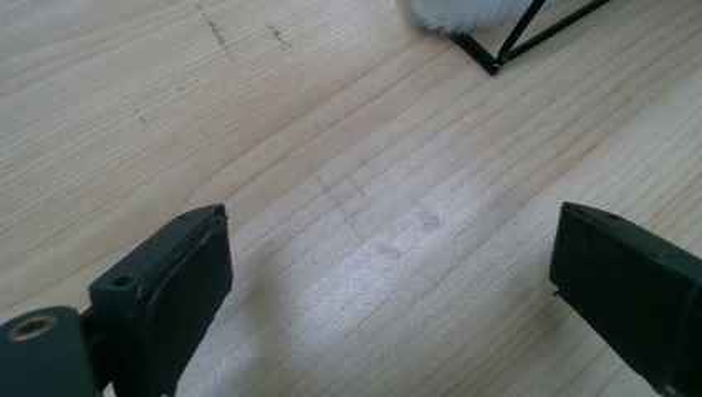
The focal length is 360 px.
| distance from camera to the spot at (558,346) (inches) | 4.0 |
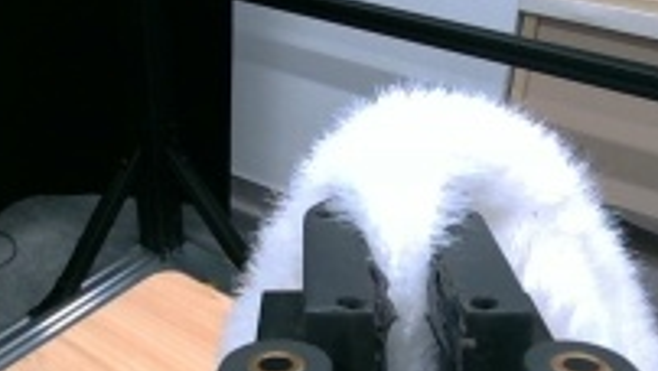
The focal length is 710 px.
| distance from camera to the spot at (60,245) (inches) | 70.6 |
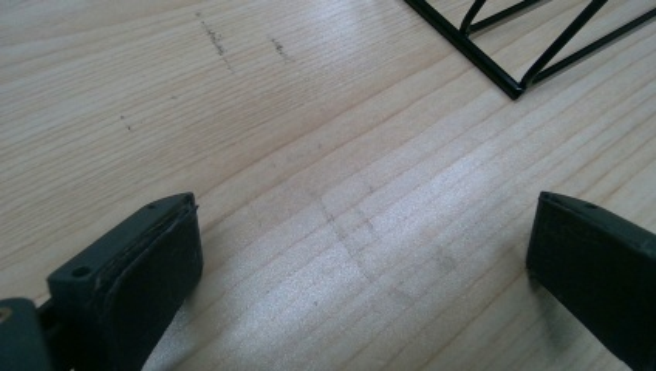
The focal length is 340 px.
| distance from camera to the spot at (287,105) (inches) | 4.9 |
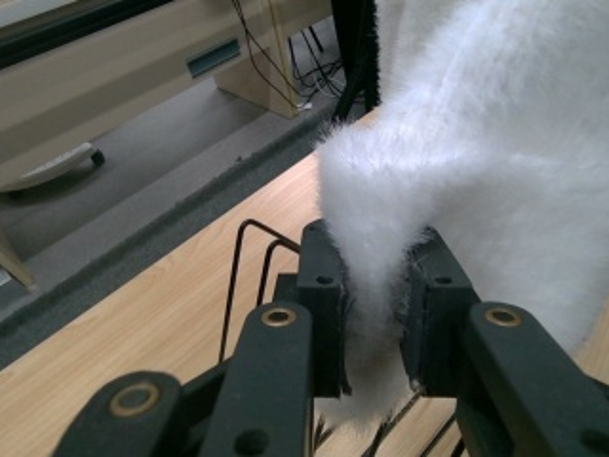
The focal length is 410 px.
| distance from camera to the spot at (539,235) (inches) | 4.2 |
